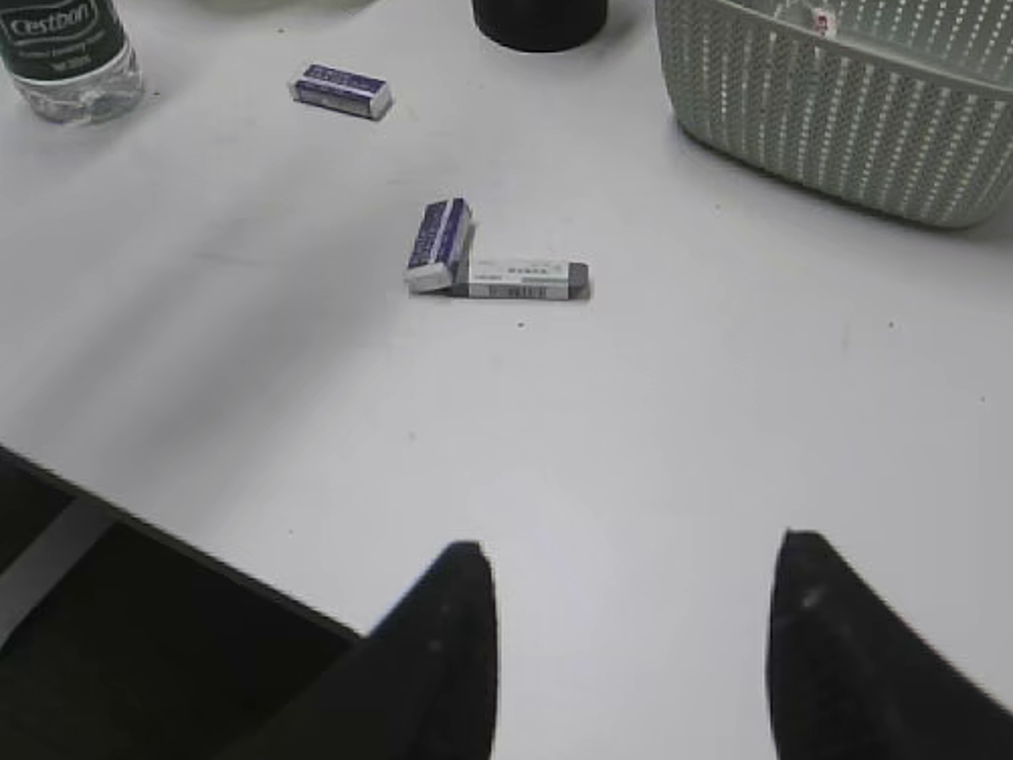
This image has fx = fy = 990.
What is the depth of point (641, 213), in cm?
47.8
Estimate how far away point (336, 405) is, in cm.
40.6
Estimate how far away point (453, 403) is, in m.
0.41
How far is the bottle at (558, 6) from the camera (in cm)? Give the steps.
Physical size ≈ 7.3 cm
Opposite edges: (474, 6), (607, 6)
Size in pixels = 607 − 474 = 133 px
Depth = focal length × physical size / size in pixels = 990 × 7.3 / 133 = 54.3 cm
